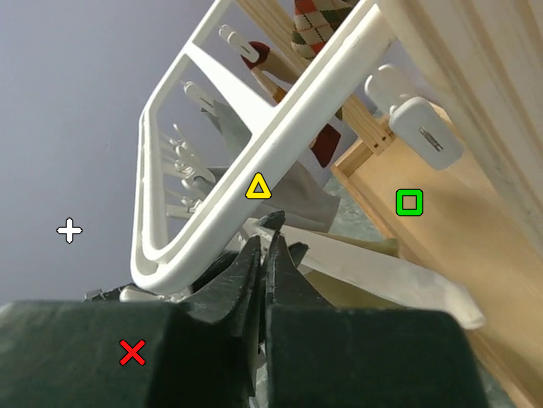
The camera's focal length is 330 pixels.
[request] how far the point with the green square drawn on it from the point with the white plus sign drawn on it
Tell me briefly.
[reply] ~25.7in
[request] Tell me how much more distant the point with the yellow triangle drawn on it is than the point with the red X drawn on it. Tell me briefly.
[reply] Just about 5.1in.
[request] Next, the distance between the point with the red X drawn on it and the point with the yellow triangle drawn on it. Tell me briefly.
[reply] About 5.1in apart.
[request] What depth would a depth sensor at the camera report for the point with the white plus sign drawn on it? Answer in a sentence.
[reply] That's 25.0in.
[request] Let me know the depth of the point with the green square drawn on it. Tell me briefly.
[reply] Approximately 24.8in.
